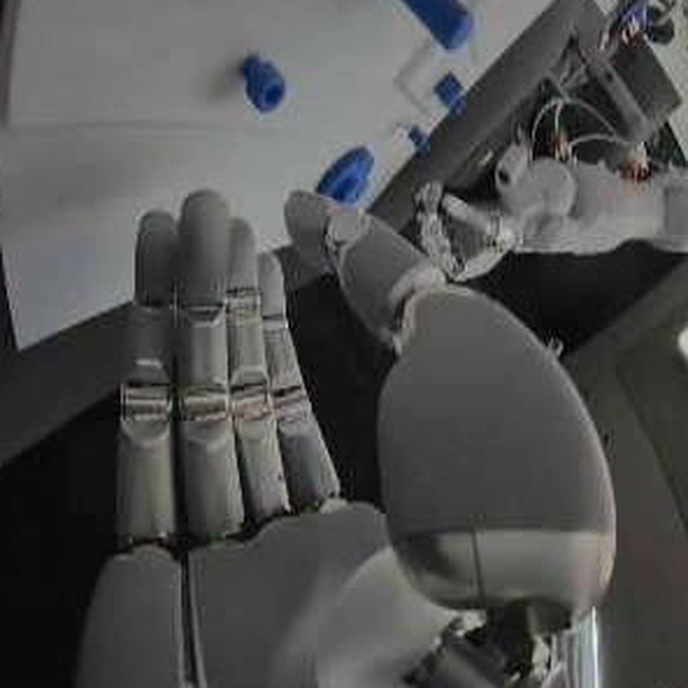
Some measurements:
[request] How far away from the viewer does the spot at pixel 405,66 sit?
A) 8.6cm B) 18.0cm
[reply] B
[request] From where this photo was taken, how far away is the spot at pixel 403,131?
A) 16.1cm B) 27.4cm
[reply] B
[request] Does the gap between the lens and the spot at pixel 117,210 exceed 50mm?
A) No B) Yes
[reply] B
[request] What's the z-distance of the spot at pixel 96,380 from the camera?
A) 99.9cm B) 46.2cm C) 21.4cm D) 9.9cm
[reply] C
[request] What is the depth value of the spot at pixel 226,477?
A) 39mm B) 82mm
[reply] B
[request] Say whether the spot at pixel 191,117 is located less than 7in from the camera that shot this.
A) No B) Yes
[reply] B
